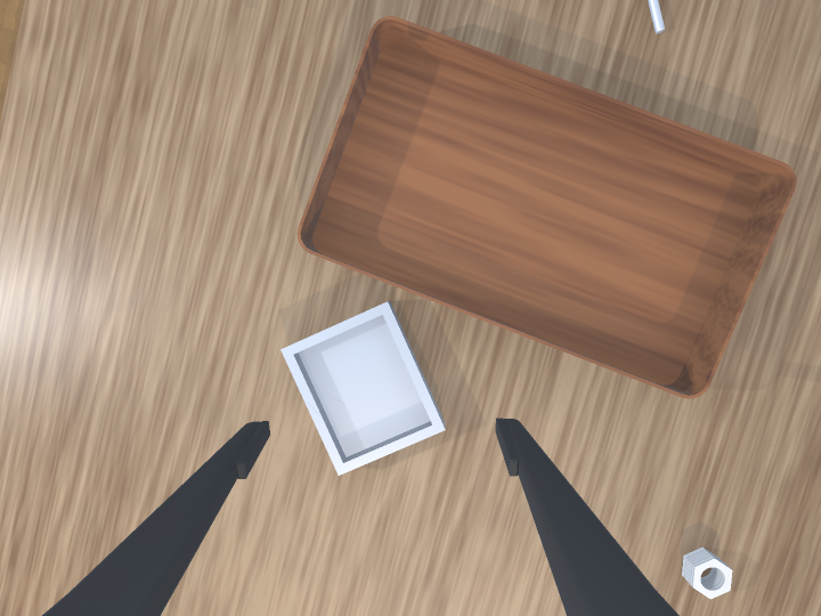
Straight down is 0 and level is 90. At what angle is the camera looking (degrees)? about 4°
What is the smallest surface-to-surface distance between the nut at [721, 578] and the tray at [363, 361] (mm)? about 149 mm
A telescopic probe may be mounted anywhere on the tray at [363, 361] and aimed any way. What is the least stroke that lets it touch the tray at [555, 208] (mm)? about 9 mm
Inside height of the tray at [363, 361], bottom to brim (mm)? about 8 mm
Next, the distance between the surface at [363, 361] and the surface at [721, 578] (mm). about 222 mm
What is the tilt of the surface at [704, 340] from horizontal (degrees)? about 90°
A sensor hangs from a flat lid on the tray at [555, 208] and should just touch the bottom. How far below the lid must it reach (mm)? about 22 mm
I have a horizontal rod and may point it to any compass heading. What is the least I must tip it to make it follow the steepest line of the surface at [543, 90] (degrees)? about 90°
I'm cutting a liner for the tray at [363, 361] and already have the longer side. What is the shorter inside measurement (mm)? about 51 mm
